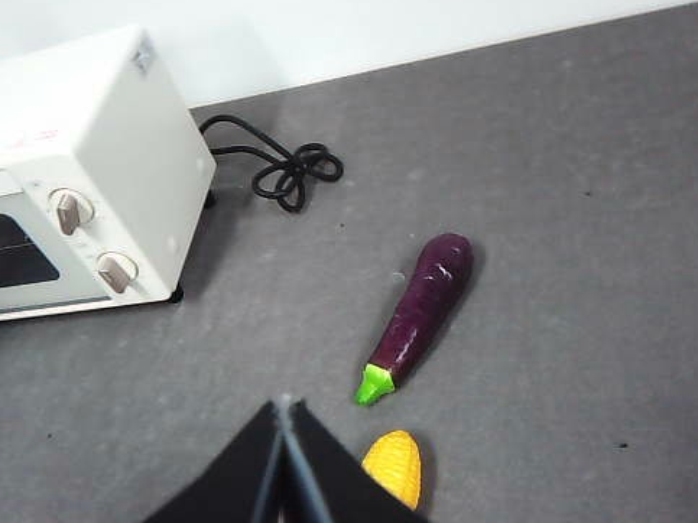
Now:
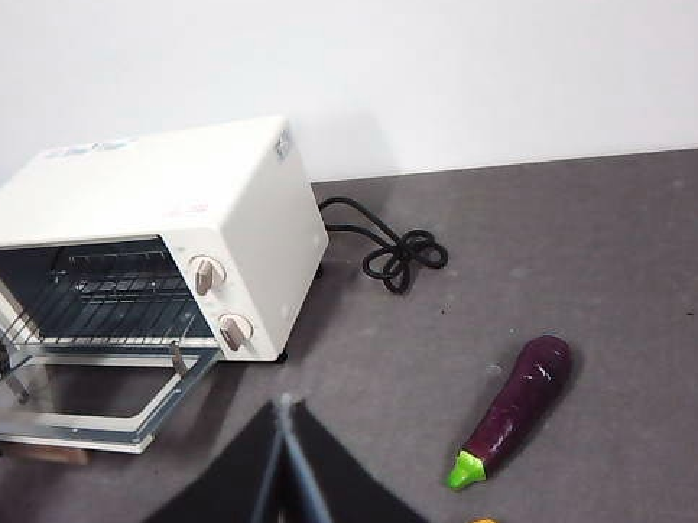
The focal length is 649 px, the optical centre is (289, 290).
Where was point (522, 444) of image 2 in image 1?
[429, 348]
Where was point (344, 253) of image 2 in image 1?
[236, 177]
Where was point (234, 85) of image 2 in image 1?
[92, 2]
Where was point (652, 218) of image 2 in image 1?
[544, 103]
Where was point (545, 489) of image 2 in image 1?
[456, 391]
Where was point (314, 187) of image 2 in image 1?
[195, 110]
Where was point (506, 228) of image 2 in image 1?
[400, 131]
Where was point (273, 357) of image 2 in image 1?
[166, 296]
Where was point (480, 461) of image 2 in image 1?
[388, 372]
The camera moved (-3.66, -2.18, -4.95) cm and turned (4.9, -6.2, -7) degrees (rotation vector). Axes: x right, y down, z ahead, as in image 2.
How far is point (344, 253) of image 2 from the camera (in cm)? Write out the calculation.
Same point in image 1: (236, 177)
Lens distortion: small
Without the rotation = (236, 177) rotated by (-4.9, 6.2, 7) degrees = (317, 232)
Shift in x = 317 - 344 = -27 px
Pixels from centre = 317 - 289 = 28 px
Depth = (focal length * move right - pixels from centre * move ahead) / shift = (649 * (-3.66) - 28 * (-4.95)) / (-27) = (-2375.34 - (-138.6)) / (-27) = -2236.74 / (-27) = 82.8 cm
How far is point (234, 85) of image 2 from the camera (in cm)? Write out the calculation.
Same point in image 1: (92, 2)
Lens distortion: small
Without the rotation = (92, 2) rotated by (-4.9, 6.2, 7) degrees = (203, 56)
Shift in x = 203 - 234 = -31 px
Pixels from centre = 203 - 289 = -86 px
Depth = (focal length * move right - pixels from centre * move ahead) / shift = (649 * (-3.66) - (-86) * (-4.95)) / (-31) = (-2375.34 - 425.7) / (-31) = -2801.04 / (-31) = 90.4 cm
